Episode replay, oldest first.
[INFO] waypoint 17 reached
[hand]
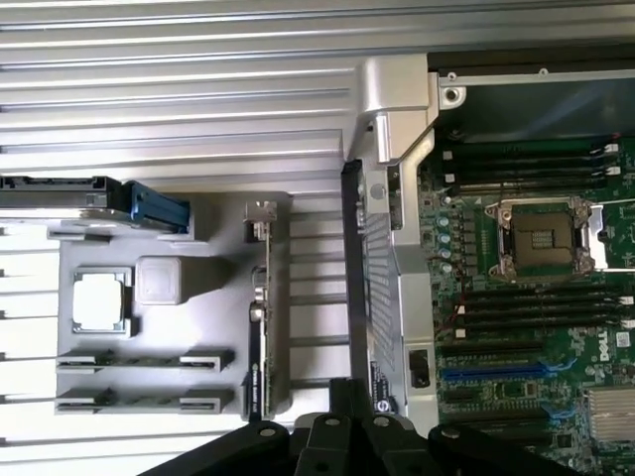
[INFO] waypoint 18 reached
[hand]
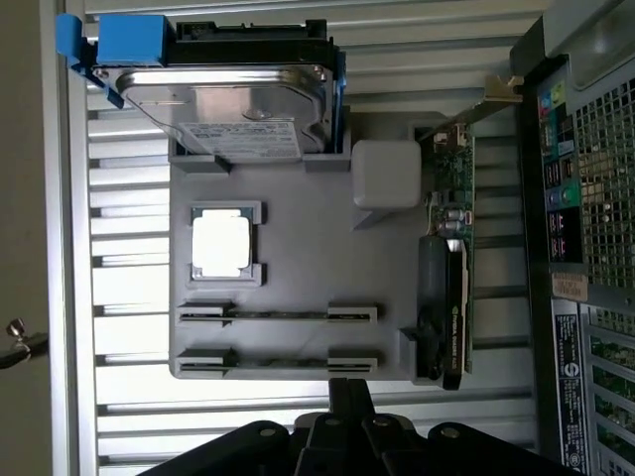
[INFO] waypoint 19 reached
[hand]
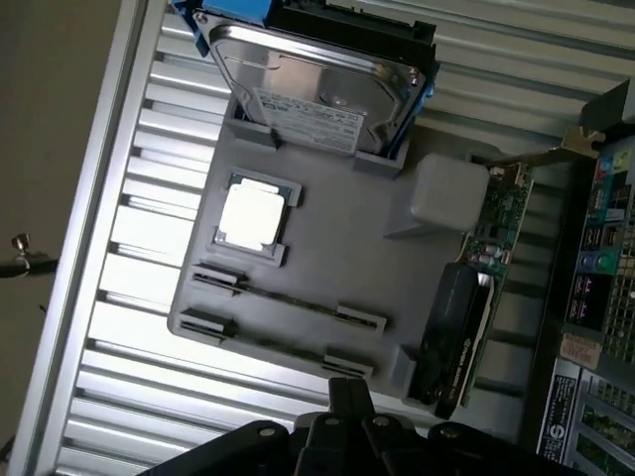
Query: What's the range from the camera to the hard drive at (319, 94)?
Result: Its depth is about 19.4 cm.
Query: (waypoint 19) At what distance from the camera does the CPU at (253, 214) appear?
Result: The depth is 29.0 cm.
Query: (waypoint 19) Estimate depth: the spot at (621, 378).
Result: Somewhere near 22.4 cm.
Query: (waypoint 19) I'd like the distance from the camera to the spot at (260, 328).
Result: It's about 30.1 cm away.
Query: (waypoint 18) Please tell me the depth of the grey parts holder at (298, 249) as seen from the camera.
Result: Maybe 30.3 cm.
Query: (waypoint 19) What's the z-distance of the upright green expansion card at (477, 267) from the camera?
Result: About 24.1 cm from the camera.
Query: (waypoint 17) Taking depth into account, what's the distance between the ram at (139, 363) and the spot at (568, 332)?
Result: It comes to 39.2 cm.
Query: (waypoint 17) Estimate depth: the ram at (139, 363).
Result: Close to 35.2 cm.
